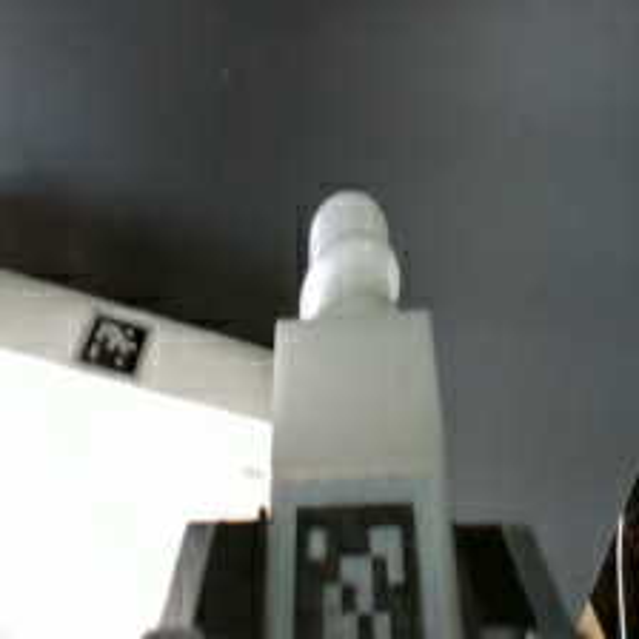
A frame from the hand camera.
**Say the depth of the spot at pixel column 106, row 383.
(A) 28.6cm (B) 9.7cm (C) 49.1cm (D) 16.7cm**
(D) 16.7cm

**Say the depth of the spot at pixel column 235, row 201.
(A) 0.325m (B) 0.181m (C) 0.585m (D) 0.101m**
(B) 0.181m

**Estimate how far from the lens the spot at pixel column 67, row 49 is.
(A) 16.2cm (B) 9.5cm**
(A) 16.2cm

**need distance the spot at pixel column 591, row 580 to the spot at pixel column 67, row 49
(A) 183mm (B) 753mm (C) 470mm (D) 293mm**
(D) 293mm

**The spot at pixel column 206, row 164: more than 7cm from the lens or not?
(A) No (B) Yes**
(B) Yes

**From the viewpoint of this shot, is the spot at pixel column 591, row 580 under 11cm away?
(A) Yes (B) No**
(B) No

